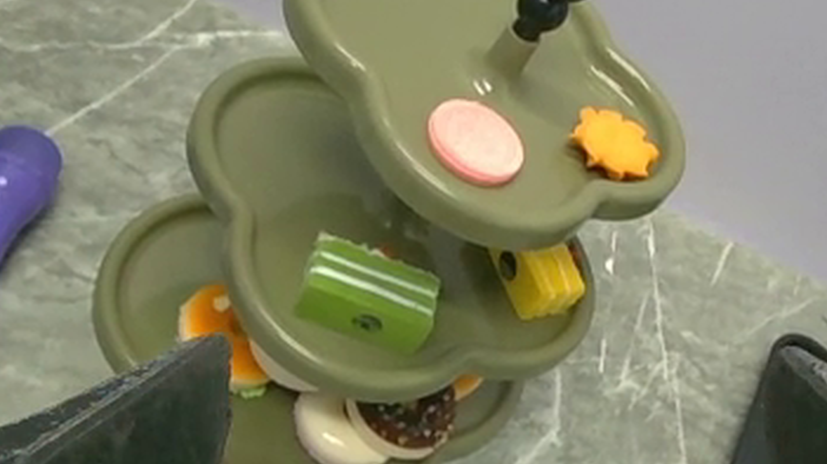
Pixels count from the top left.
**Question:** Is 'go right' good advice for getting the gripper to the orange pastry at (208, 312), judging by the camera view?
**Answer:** No.

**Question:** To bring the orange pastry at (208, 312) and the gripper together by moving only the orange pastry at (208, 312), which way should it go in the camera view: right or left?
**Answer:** Right.

